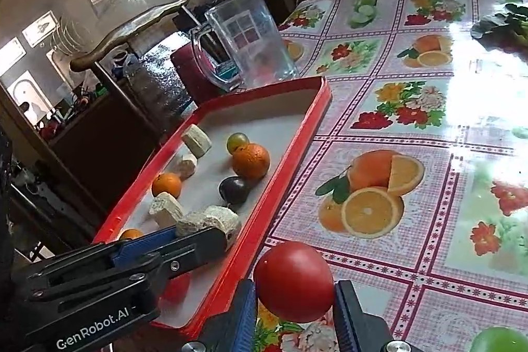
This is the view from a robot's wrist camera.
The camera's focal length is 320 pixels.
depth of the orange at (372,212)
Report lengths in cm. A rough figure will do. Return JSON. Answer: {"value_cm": 22}
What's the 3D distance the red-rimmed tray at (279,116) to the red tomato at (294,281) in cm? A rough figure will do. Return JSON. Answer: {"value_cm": 29}
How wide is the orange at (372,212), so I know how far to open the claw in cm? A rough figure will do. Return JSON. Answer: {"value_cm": 5}
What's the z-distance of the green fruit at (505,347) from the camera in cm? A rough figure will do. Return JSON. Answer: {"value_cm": 12}
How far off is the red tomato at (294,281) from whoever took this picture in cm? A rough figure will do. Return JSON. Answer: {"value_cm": 12}
